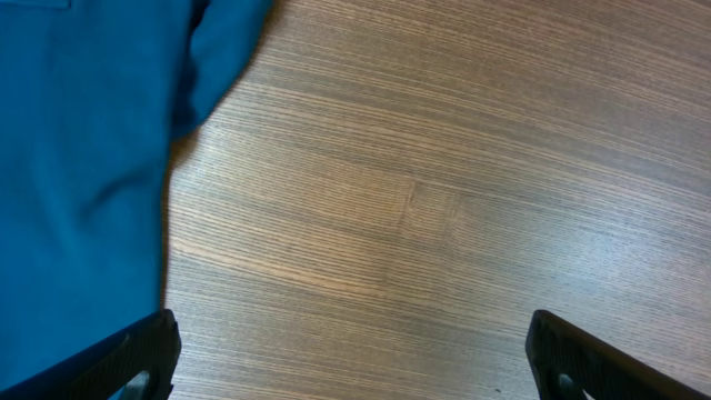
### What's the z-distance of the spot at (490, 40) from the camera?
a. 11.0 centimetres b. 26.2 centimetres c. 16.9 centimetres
b.

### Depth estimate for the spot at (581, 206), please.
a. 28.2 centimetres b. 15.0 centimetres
a.

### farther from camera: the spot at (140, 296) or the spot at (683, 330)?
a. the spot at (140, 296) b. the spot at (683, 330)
b.

